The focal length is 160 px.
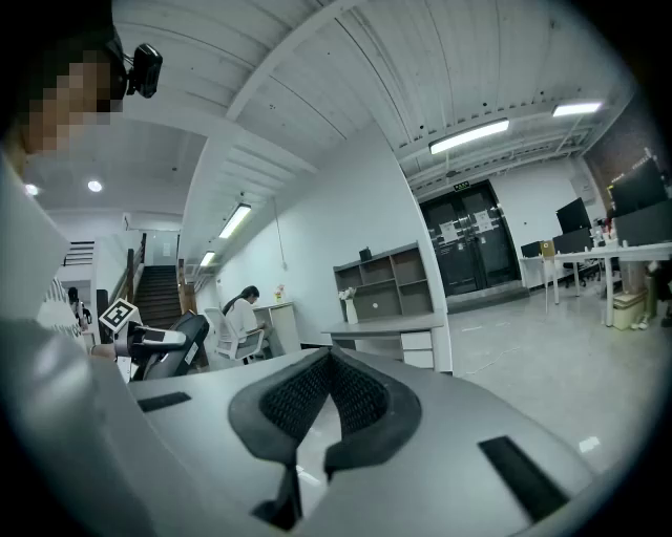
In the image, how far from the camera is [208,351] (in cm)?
187.9

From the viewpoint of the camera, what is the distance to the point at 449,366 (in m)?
1.137

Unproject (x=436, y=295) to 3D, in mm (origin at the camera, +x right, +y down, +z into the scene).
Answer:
(881, 208, 1216)

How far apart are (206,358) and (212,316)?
1.198 m

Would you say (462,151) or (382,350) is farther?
(462,151)

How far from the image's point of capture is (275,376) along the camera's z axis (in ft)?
0.234

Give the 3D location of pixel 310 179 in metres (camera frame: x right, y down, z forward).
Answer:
(-0.335, -1.300, 2.057)

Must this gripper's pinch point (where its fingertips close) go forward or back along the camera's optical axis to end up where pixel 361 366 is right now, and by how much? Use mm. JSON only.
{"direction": "back", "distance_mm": 23}

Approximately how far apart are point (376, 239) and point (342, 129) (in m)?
1.452

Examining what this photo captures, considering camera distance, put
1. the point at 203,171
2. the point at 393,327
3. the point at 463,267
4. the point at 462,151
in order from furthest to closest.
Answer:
1. the point at 463,267
2. the point at 462,151
3. the point at 203,171
4. the point at 393,327

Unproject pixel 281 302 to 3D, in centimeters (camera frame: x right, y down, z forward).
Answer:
(-79.5, 48.4, 233.7)

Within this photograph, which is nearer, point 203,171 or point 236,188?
point 203,171

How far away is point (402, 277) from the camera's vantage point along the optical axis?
1.381 meters

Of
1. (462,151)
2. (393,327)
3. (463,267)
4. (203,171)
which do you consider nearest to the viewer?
(393,327)

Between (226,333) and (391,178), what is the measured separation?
7.411 feet

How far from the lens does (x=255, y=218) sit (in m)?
2.958

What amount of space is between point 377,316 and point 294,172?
233.8 cm

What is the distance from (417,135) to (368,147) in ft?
3.181

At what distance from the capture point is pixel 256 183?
2.176 metres

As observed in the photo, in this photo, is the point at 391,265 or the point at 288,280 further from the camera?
the point at 288,280

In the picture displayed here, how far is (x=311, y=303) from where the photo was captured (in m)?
2.074

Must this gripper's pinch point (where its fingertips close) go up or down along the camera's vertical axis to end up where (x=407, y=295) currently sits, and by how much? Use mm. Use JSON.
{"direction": "down", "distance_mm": 168}

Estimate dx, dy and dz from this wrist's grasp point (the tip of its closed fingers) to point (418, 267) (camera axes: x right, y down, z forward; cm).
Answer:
(75.3, -8.0, 119.2)

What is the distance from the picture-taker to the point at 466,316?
7.597ft

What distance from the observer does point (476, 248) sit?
274.0cm

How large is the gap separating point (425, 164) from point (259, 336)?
3588 mm

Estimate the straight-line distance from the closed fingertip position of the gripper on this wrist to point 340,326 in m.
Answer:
1.419
